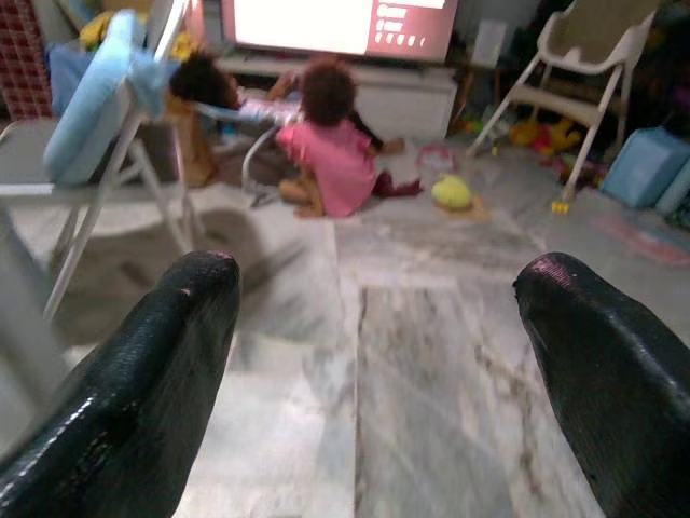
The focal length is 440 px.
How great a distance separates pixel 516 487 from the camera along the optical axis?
0.880 metres

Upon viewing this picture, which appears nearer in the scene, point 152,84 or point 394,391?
point 152,84

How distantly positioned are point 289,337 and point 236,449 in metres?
0.315

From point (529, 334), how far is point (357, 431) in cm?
91.7

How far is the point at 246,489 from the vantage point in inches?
32.50

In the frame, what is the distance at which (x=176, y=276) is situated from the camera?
0.081m

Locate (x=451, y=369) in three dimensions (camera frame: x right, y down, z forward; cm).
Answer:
(26.7, 28.9, 109.7)

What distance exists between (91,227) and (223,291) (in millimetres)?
948

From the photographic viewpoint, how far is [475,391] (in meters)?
1.055

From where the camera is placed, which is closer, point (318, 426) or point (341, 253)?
point (318, 426)

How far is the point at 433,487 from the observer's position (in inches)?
34.02

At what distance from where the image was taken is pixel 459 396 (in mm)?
1036

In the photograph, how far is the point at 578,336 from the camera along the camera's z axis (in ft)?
0.259

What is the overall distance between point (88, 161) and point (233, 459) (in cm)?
63.4

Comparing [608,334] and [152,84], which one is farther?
[152,84]

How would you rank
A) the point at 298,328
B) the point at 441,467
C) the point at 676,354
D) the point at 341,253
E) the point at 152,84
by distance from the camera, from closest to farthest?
the point at 676,354 → the point at 152,84 → the point at 441,467 → the point at 298,328 → the point at 341,253

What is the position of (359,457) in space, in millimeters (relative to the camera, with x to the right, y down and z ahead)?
(30, 417, 897)

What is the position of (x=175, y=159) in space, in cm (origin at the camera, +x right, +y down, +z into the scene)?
(-37.7, -21.2, 96.5)

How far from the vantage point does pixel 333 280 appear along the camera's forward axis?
131.9 cm

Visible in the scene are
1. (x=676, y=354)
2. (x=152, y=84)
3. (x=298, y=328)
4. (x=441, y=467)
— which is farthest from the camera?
(x=298, y=328)

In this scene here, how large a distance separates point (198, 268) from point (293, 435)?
920 mm

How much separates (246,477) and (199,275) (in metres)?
0.886

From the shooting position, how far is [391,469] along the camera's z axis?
884mm
